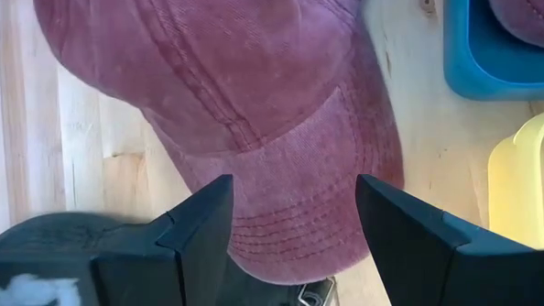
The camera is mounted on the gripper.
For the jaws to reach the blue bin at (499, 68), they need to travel 11 cm right, 4 cm up and 7 cm forward.
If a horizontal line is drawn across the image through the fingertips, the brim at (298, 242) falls below it.
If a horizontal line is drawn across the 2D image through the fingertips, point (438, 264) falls below it.
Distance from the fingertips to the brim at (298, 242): 8 cm.
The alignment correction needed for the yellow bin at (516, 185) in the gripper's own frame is 12 cm right and 2 cm down.
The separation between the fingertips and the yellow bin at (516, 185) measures 13 cm.
